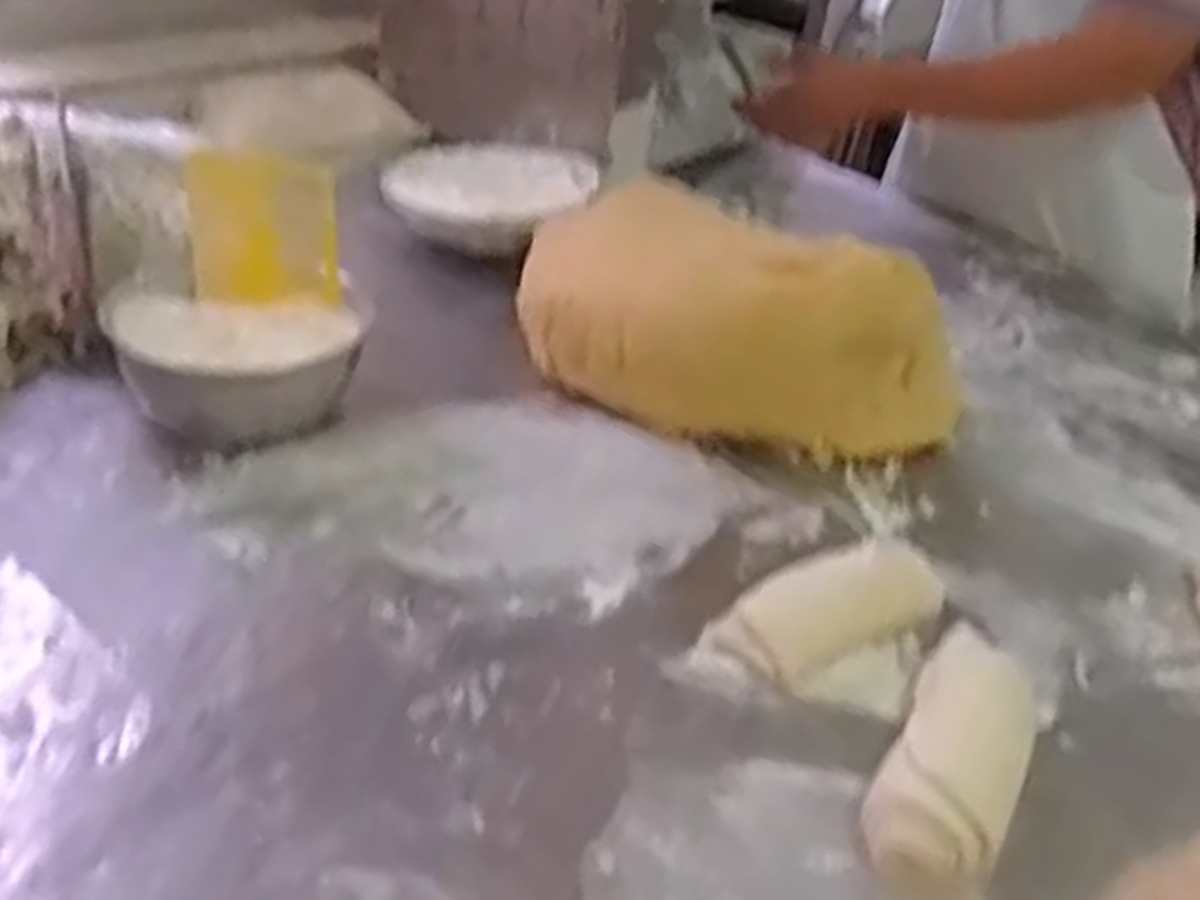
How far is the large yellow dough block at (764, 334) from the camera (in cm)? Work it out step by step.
Edges: (523, 265), (959, 400)
True span ~ 36.7 cm
Apparent span = sqrt((959 - 523)**2 + (400 - 265)**2) = 456 px
Focal length ~ 1290 px
Depth = focal length * true span / apparent span = 1290 * 36.7 / 456 = 103.8 cm
